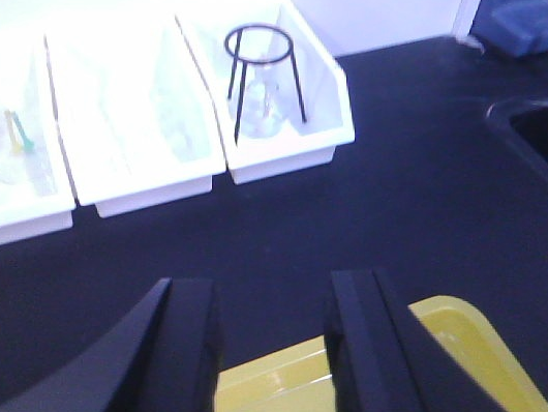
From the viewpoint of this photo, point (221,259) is 54.8 centimetres away.
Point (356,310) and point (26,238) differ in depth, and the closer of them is point (356,310).
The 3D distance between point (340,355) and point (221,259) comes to 45.8 centimetres.
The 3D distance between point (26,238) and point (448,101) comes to 58.2 centimetres.
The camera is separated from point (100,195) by 52.1 centimetres.
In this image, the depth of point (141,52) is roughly 65.9 centimetres.
